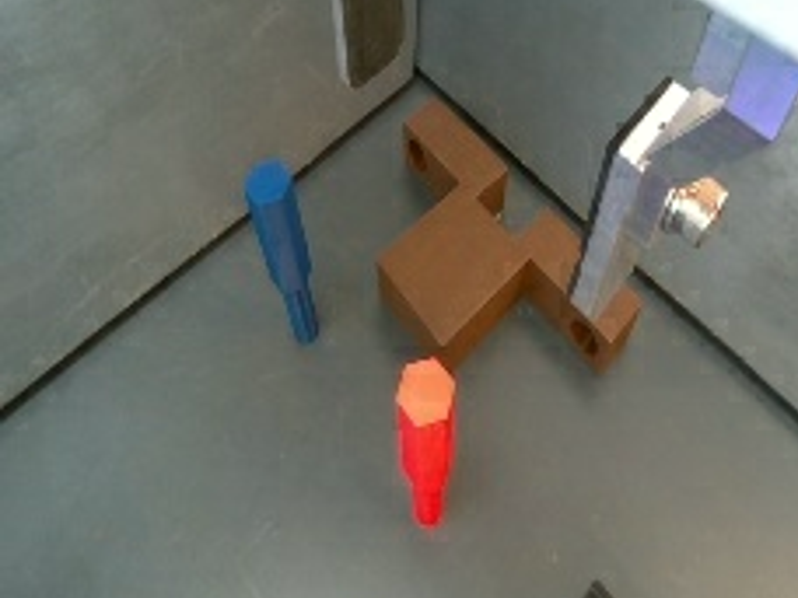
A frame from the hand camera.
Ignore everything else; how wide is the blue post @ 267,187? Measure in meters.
0.019 m
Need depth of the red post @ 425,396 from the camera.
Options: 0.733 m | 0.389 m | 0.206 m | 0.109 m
0.206 m
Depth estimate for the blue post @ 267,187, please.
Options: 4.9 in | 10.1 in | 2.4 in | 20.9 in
10.1 in
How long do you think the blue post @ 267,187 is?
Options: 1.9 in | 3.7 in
3.7 in
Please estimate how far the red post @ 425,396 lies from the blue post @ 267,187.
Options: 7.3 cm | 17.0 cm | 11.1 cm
11.1 cm
